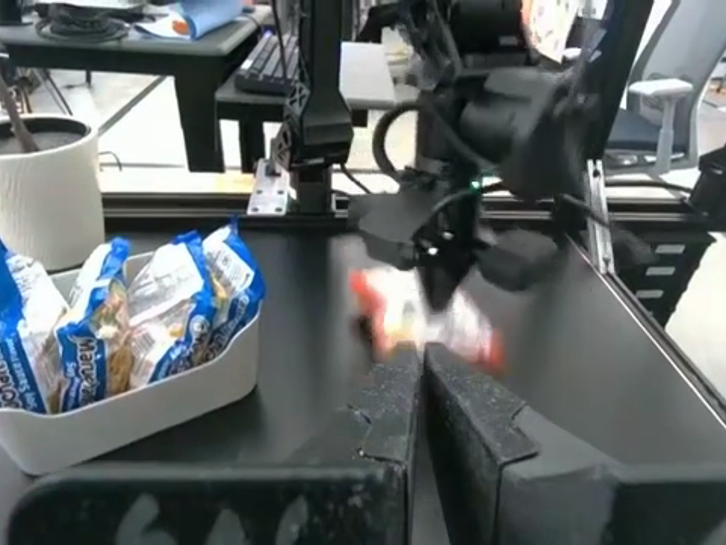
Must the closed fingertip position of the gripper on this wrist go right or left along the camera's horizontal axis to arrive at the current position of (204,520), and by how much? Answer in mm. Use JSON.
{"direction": "left", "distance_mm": 25}

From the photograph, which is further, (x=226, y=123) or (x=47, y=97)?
(x=47, y=97)

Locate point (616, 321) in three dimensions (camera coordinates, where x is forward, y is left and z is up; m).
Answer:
(0.520, -0.274, -0.053)

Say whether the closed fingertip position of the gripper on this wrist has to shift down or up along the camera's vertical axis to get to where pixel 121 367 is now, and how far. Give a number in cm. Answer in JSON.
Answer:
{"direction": "down", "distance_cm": 4.6}

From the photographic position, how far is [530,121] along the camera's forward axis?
0.967ft

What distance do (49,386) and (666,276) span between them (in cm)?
79.6

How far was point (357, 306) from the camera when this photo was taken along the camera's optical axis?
0.52m

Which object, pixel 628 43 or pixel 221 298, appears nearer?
pixel 221 298

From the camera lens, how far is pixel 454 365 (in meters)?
0.09

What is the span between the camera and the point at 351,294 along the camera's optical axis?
21.16 inches

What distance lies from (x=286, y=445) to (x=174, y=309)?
0.437ft

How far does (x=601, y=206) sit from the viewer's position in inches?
24.43

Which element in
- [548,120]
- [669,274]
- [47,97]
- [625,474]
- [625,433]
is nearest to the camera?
[625,474]

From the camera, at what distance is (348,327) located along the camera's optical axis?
1.612 ft

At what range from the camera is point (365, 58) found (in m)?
1.26

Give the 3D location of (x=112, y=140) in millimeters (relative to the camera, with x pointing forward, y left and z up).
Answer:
(2995, 1513, 801)

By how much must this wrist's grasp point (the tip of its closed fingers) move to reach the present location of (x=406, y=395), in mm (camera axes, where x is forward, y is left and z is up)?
(-33, 6, 1)

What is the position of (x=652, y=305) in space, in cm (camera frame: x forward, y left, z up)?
(77.7, -47.0, -5.3)

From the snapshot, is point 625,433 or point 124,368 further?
point 625,433

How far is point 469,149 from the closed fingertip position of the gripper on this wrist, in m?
0.26

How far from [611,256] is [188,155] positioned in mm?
813

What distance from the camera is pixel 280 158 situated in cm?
62.2

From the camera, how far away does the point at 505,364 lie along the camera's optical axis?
459 millimetres

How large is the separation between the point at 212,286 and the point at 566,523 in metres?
0.36

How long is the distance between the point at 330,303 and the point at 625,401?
0.969 ft

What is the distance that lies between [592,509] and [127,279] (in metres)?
0.45

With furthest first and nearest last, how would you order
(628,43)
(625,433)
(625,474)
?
(628,43) > (625,433) > (625,474)
